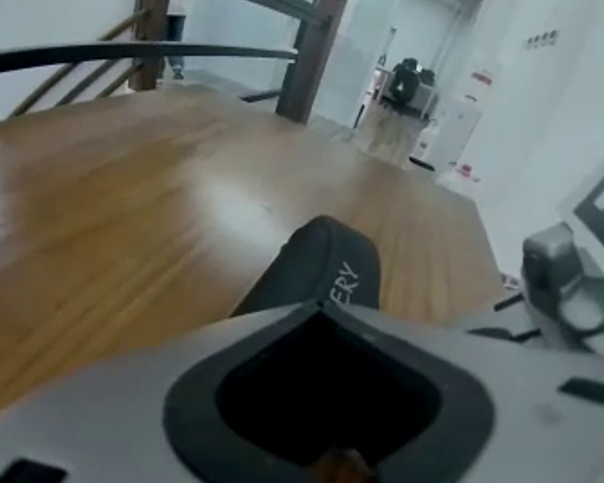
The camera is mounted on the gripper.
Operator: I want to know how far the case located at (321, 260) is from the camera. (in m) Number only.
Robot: 0.15
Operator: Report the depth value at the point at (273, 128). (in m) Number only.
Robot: 0.43
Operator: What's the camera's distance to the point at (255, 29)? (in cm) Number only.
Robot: 286
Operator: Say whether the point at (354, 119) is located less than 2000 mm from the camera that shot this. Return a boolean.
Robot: False
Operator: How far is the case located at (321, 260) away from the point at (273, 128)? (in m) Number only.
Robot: 0.35
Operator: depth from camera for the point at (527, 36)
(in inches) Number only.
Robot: 52
